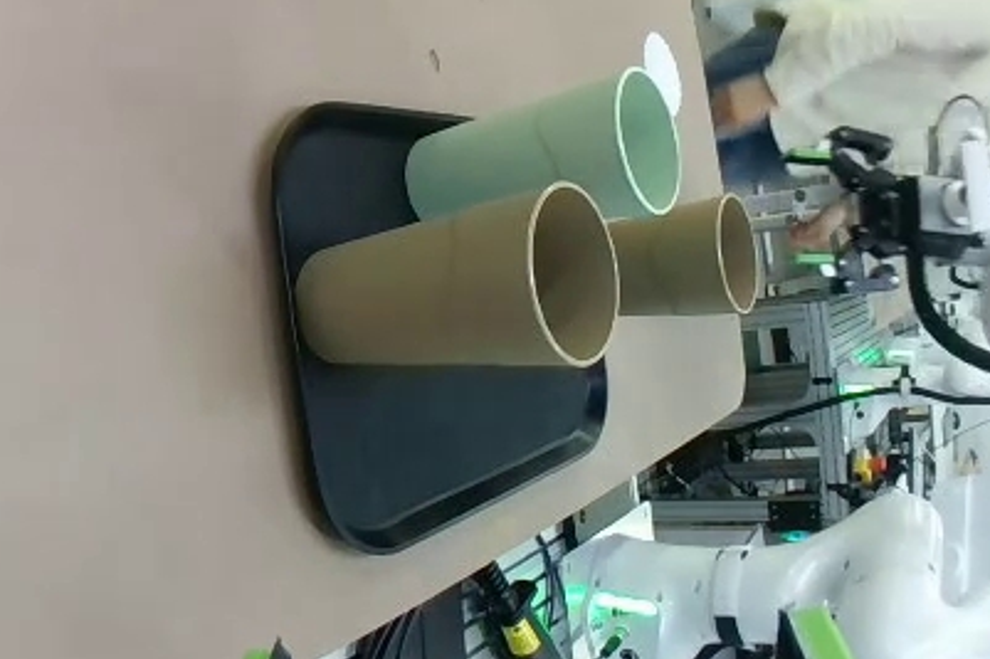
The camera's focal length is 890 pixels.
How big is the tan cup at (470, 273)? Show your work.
True size ≈ 16.7 cm
Edges: (302, 271), (616, 275)
Size in the image = √((616 - 302)² + (275 - 271)²) = 314 px
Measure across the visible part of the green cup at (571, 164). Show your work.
True size ≈ 17.1 cm
Edges: (417, 215), (675, 131)
Size in the image = √((675 - 417)² + (215 - 131)²) = 271 px
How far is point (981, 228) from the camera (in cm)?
66.7
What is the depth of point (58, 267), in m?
0.360
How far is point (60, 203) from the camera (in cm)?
36.3
